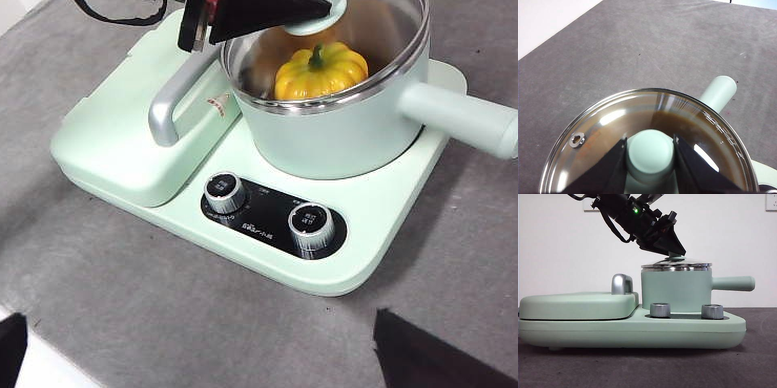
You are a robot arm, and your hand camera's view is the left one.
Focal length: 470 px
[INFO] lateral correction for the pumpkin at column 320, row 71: Right.
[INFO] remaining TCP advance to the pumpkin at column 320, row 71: 313 mm.
